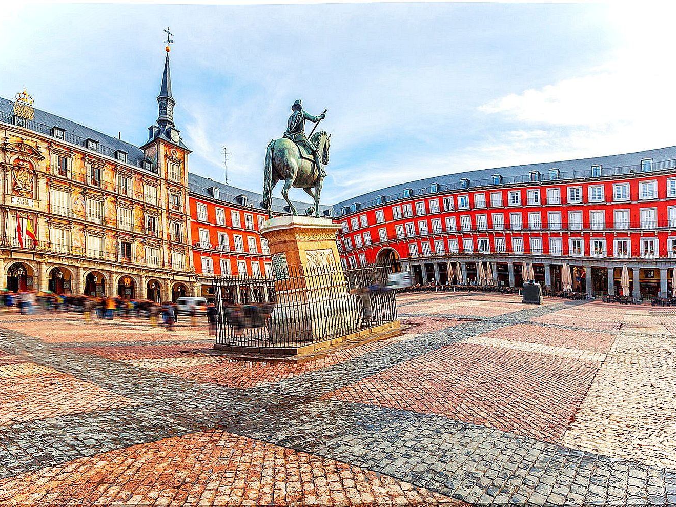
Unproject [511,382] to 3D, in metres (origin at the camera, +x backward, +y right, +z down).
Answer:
(-5.73, 2.61, 1.94)

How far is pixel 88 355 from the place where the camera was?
7.83 m

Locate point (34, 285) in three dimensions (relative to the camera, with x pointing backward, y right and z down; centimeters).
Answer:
(-2733, -2206, 231)

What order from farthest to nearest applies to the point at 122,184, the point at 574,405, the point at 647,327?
the point at 122,184 → the point at 647,327 → the point at 574,405

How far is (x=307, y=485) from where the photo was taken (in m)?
2.97

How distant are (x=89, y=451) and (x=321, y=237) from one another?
683cm

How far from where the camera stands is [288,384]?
5.72m

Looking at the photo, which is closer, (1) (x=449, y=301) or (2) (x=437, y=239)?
(1) (x=449, y=301)

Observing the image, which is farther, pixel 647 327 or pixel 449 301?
pixel 449 301

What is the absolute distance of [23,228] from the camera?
90.7ft

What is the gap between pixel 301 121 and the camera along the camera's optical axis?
1010 cm

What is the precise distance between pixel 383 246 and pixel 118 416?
4819cm

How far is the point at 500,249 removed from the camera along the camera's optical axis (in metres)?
43.7

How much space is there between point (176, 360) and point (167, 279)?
3266 centimetres

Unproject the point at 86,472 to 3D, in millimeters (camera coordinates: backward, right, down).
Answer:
(-3124, -2081, 1818)

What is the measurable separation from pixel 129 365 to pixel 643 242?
44.9 m

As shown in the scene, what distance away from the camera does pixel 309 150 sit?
33.8 feet

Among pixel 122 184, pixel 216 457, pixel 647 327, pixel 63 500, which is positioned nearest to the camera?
pixel 63 500

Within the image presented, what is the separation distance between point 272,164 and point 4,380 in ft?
22.1

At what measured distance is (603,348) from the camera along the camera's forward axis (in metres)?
8.79

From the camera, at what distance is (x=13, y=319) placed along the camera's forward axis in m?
15.7

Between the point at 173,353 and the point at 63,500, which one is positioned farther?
the point at 173,353

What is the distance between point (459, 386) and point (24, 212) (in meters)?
33.9
